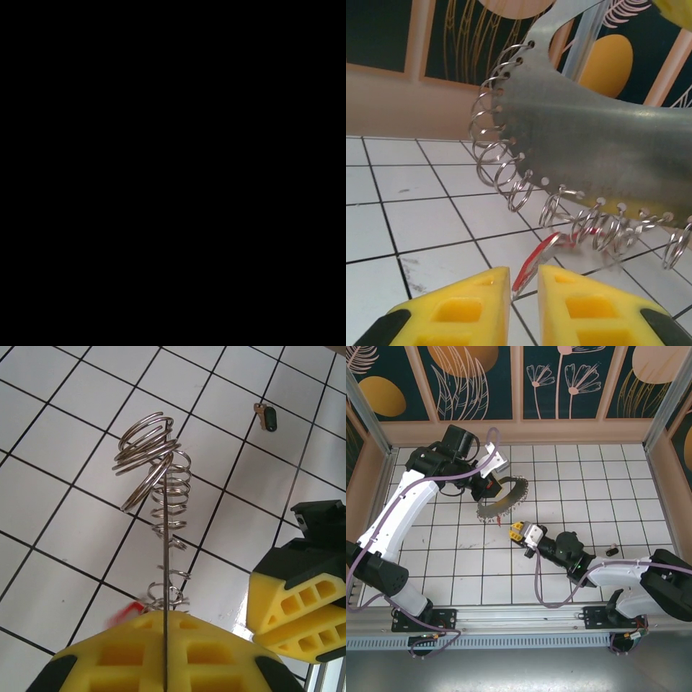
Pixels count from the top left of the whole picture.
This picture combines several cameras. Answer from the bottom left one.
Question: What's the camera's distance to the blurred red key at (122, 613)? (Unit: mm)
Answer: About 361 millimetres.

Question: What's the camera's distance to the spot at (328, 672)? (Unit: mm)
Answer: About 388 millimetres.

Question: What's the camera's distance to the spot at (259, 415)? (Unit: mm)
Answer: About 494 millimetres.

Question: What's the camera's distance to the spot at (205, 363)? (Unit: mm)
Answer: About 507 millimetres.

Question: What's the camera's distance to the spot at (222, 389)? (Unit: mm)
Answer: About 497 millimetres.

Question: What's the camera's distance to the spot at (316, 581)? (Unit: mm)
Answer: About 175 millimetres.

